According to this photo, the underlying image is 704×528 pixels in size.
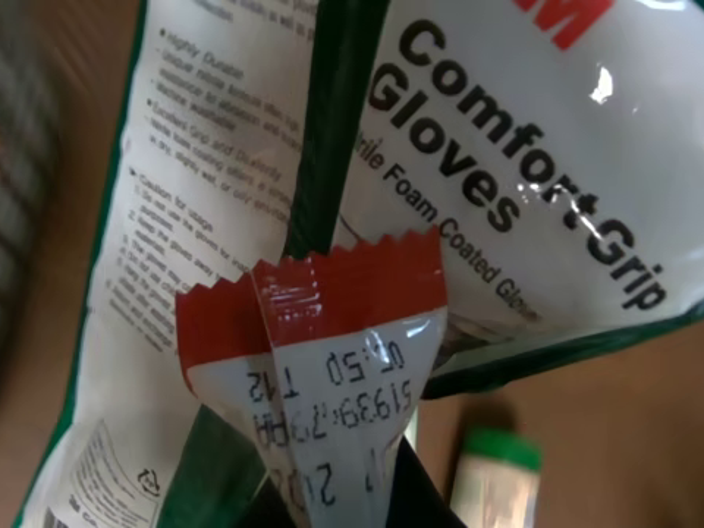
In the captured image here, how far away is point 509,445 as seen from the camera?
0.39 meters

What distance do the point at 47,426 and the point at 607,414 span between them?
513 millimetres

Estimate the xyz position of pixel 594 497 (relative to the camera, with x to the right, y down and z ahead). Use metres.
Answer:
(0.232, 0.224, 0.457)

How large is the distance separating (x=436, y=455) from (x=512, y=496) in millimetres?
79

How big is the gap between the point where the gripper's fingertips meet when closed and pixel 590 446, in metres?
0.47

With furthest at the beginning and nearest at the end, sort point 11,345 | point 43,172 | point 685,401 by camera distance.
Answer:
point 685,401 → point 43,172 → point 11,345

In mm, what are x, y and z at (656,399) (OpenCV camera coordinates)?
(319, 142, 501)

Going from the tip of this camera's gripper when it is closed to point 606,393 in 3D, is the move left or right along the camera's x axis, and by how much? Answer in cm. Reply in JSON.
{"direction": "right", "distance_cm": 26.3}

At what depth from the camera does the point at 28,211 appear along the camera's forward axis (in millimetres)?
400

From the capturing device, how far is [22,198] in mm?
397

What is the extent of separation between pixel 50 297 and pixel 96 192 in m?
0.10

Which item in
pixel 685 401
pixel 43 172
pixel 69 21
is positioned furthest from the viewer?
pixel 685 401

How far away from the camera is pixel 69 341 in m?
0.39

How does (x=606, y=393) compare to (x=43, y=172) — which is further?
(x=606, y=393)

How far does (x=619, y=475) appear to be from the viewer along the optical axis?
46.8 cm

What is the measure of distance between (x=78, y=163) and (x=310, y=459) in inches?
18.05

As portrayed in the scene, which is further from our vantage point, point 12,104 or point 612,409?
point 612,409

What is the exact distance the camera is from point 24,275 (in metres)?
0.39

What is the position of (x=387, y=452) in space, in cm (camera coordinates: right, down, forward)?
(0.5, 2.8, 7.0)

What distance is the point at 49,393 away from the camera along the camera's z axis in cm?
37.4

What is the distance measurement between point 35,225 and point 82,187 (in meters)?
0.05

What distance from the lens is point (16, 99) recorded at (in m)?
0.40

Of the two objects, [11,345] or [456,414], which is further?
[456,414]

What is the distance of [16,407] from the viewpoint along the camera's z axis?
1.202ft

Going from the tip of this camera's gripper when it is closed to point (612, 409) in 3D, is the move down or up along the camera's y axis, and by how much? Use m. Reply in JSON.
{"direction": "down", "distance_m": 0.114}

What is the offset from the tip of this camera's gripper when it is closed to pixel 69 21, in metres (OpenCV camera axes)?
(-0.277, -0.275, 0.367)

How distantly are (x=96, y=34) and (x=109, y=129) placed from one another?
108mm
